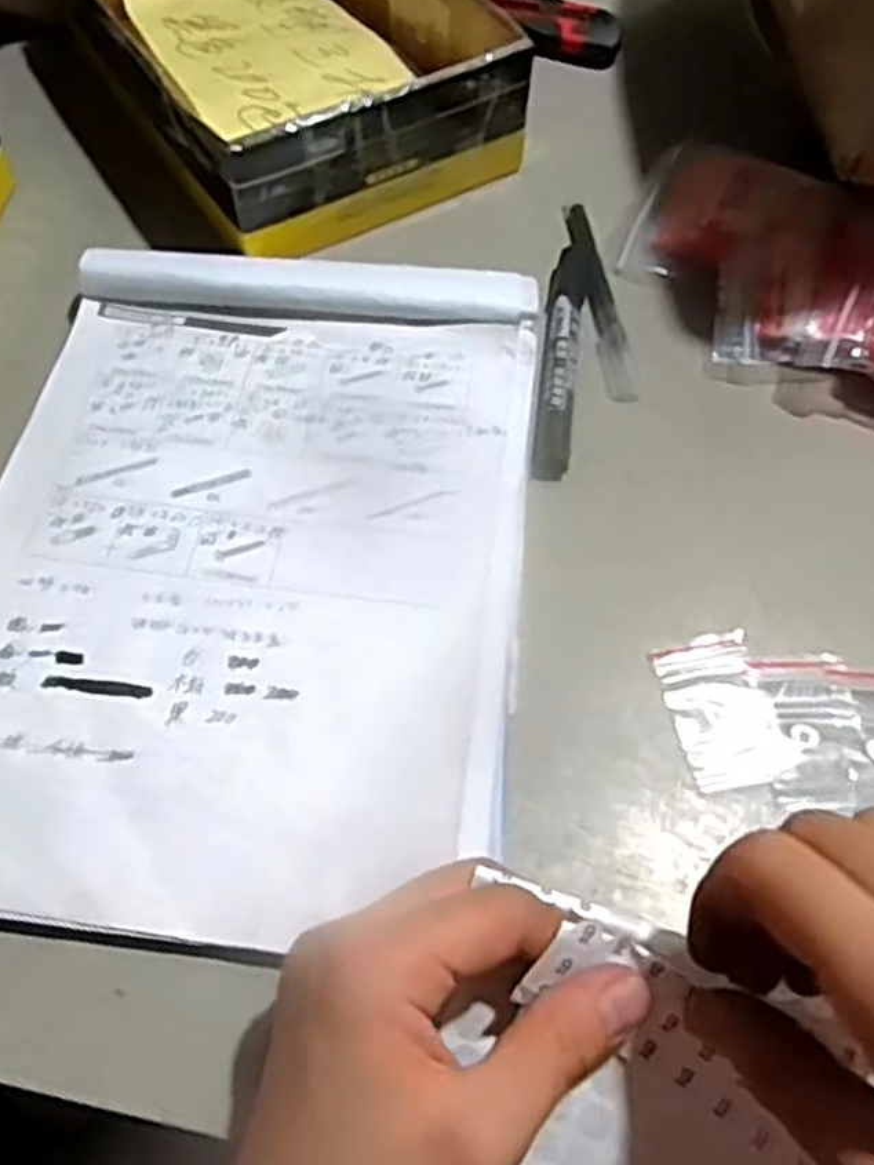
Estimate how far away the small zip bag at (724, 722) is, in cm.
38.4
